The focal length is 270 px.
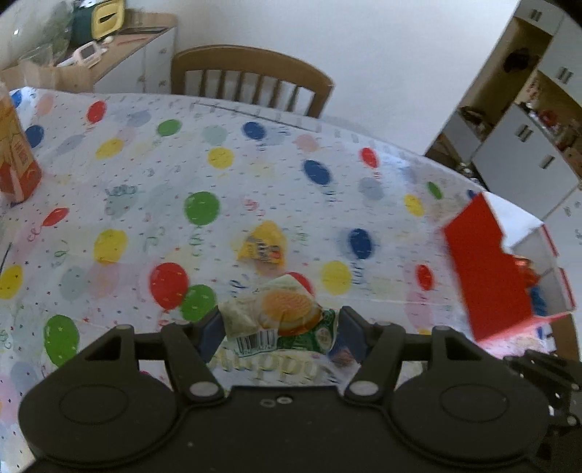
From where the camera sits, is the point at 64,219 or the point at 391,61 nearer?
the point at 64,219

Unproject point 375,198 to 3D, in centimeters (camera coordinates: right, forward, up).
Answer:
(13.9, 39.9, 7.6)

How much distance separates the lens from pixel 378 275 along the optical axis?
0.321 metres

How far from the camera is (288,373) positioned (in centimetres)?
23.3

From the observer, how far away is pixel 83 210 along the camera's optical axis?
0.256 m

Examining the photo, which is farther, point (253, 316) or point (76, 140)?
point (76, 140)

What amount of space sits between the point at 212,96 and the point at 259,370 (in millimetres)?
760

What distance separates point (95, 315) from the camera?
0.672 feet

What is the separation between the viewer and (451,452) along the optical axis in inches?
1.33

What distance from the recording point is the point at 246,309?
13.9cm

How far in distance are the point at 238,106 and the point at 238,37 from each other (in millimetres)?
653

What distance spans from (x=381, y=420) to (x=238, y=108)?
19.25 inches

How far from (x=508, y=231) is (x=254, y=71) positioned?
0.734 m

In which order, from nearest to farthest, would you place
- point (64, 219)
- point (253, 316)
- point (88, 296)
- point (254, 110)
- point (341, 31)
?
point (253, 316)
point (88, 296)
point (64, 219)
point (254, 110)
point (341, 31)

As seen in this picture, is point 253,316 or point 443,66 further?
point 443,66

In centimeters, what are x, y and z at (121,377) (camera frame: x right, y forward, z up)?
(-4.4, 5.7, -3.5)

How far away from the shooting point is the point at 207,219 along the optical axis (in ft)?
0.981

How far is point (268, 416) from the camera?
0.171 feet

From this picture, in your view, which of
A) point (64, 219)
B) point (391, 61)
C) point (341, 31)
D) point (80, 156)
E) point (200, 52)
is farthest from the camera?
point (391, 61)

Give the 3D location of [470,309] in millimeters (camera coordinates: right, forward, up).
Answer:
(273, 326, -91)

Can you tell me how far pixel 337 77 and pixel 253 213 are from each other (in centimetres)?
93.9

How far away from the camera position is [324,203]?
0.361 meters

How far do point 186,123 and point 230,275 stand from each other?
27.3 centimetres
